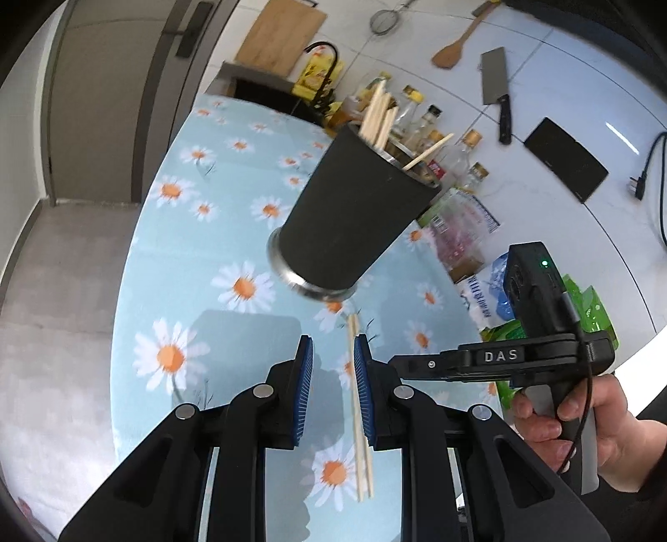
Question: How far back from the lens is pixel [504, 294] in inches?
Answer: ~13.7 in

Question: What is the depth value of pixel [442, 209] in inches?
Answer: ~17.4 in

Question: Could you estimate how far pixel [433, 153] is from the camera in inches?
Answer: ~19.1 in

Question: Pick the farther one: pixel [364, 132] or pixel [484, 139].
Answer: pixel [484, 139]

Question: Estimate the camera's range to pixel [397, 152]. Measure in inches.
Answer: ~9.8 in

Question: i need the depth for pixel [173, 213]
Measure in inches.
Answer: ~9.3 in

